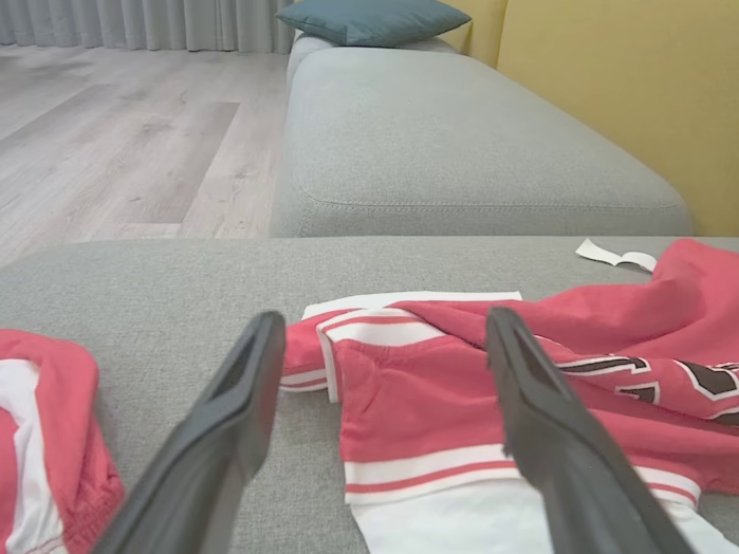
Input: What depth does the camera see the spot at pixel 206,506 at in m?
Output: 0.067 meters
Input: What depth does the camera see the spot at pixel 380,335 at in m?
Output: 0.235 meters
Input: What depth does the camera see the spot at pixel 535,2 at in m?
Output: 1.291 meters
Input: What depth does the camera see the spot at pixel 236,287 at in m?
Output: 0.377 meters
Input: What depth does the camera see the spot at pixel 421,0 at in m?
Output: 1.702 meters
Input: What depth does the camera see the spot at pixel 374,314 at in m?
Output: 0.238 meters
